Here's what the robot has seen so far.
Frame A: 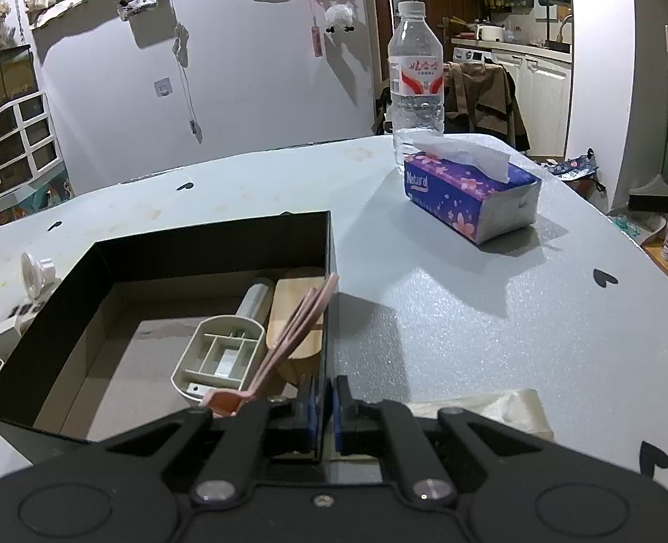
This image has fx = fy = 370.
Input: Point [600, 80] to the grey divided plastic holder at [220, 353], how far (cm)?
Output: 179.4
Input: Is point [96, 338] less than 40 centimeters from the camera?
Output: Yes
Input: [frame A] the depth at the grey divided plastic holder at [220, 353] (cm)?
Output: 22.1
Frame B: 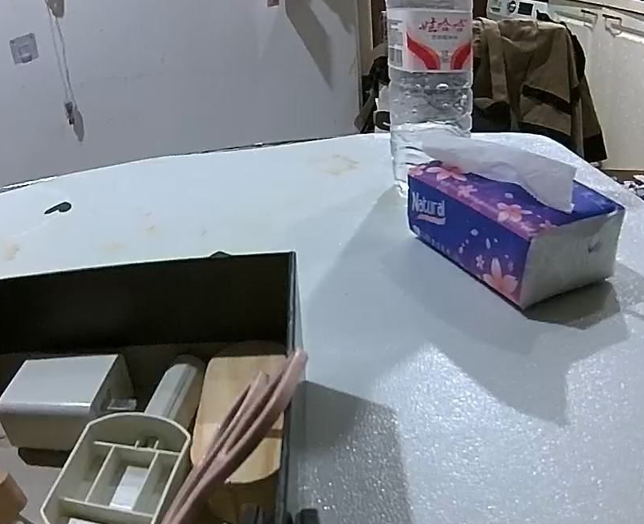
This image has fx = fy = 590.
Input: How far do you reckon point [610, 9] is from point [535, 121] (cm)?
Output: 116.7
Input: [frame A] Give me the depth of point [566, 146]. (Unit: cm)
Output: 153.7
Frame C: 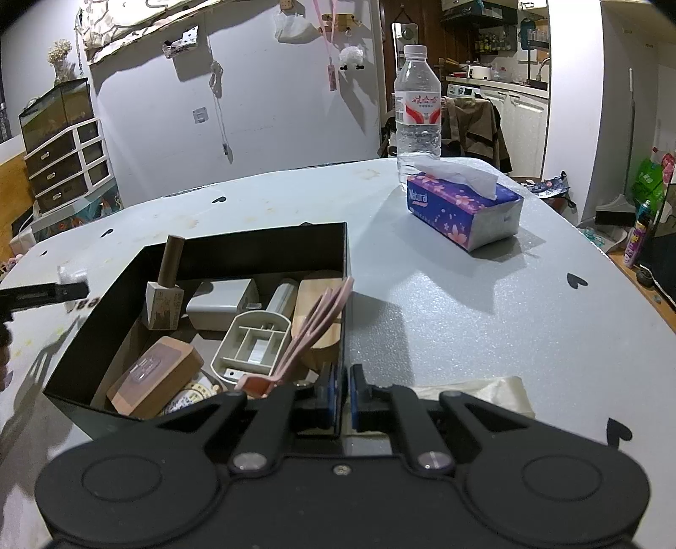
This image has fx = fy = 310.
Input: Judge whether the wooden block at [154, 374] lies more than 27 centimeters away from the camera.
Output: No
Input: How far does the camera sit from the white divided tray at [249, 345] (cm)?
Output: 22.3
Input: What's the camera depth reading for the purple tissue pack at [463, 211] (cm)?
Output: 29.6
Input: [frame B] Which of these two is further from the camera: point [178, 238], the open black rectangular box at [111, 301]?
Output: point [178, 238]
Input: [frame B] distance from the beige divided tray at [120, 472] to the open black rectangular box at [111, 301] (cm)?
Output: 8.5
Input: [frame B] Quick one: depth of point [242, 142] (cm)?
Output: 120.4
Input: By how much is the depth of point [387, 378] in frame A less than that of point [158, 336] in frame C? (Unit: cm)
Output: 3.6
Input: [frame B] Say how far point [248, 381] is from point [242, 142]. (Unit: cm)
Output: 101.5
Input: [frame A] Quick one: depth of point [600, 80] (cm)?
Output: 114.8
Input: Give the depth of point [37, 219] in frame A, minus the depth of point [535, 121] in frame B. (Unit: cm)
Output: -56.1
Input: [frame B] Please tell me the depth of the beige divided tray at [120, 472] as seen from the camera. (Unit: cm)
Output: 21.0
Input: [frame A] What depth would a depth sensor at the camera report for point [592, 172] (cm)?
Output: 131.7
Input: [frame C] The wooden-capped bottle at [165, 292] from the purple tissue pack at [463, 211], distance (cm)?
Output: 29.1
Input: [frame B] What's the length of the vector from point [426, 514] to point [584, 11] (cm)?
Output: 234.5
